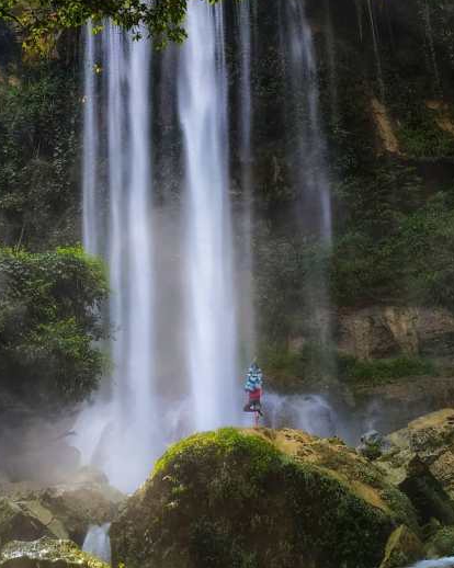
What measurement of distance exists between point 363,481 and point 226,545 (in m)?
2.40

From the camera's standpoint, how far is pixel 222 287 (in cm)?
2433

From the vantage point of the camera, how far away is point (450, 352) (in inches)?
789

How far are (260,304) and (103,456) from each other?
7.64 m

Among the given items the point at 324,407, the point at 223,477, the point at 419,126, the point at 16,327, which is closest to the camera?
the point at 223,477

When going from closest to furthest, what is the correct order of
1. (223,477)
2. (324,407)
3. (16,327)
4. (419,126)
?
(223,477) < (16,327) < (324,407) < (419,126)

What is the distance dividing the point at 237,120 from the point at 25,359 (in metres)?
14.1

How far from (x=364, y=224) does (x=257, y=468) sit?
1561 centimetres

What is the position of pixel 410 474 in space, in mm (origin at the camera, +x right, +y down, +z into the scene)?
(2949, 3027, 10942)

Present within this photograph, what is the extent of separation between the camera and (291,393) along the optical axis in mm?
21306

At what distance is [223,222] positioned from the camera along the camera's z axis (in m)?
24.7

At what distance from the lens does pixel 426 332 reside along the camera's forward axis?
20476mm

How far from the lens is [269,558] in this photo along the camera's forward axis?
355 inches

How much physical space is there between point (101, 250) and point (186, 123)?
642 cm

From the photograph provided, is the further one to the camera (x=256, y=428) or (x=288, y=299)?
(x=288, y=299)

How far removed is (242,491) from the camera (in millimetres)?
9238

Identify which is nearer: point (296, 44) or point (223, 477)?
point (223, 477)

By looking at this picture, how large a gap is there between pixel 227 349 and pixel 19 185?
36.0 ft

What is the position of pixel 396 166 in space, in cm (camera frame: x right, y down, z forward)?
(635, -448, 2376)

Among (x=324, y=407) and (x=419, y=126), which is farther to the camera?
(x=419, y=126)

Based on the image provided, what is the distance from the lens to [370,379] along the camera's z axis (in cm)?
2015

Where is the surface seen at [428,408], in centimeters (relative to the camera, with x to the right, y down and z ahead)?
(549, 334, 1836)

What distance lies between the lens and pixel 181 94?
2602 cm
